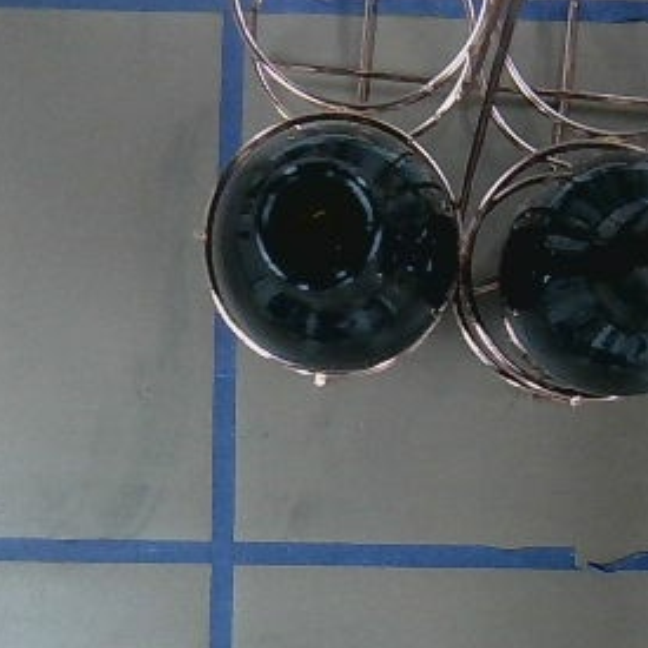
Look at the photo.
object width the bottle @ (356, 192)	77 millimetres
